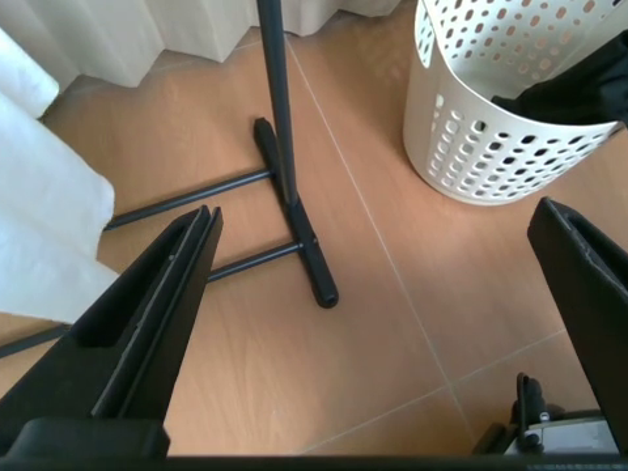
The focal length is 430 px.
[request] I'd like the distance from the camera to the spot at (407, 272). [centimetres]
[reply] ~80.5 centimeters
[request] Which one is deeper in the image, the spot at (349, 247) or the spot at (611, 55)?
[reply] the spot at (349, 247)
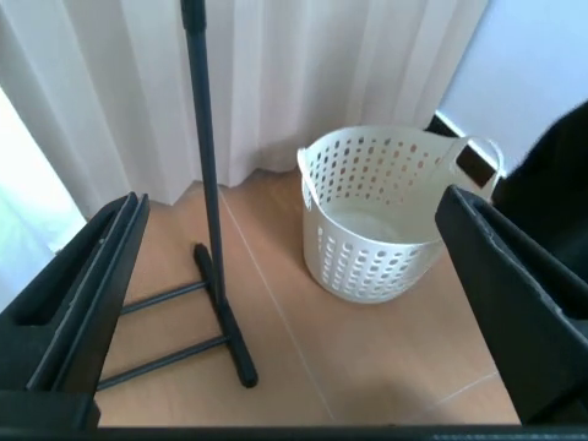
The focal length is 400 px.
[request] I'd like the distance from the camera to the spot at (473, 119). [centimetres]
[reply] ~137.0 centimeters
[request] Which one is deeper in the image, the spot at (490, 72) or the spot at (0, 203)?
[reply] the spot at (490, 72)
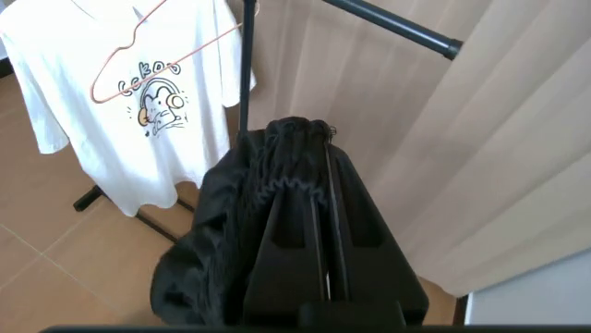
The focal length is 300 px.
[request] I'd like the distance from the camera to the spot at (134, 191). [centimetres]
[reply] ~108.6 centimeters
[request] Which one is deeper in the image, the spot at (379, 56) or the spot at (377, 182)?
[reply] the spot at (377, 182)
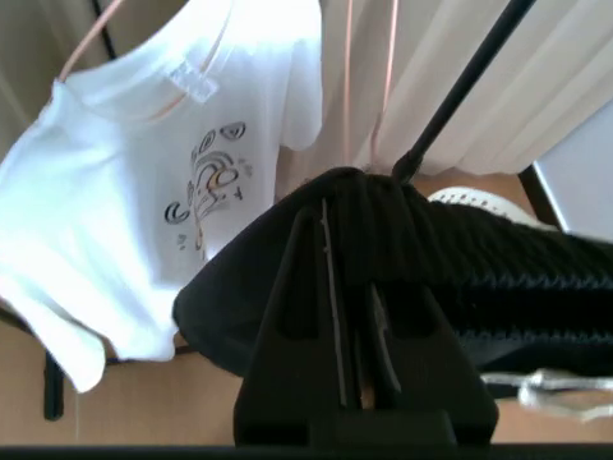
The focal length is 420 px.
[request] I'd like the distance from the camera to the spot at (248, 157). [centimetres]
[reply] ~62.7 centimeters
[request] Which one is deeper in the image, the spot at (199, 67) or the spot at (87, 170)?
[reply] the spot at (199, 67)
